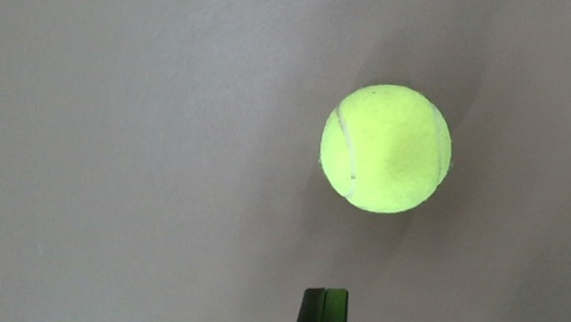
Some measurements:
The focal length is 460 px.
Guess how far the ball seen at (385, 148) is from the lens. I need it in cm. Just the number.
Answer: 21.2
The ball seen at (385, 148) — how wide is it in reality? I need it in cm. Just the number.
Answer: 6.5
